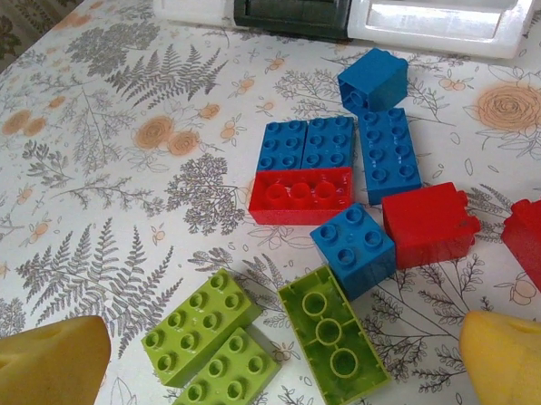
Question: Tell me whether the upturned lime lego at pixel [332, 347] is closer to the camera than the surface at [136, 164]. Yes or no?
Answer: Yes

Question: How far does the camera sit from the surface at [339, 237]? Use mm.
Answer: 182

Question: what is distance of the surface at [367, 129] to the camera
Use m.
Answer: 0.237

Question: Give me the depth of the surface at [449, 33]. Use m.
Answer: 0.239

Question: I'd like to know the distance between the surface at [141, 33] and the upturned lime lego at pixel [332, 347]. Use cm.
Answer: 44.2

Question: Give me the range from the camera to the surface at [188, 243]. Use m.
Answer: 0.257

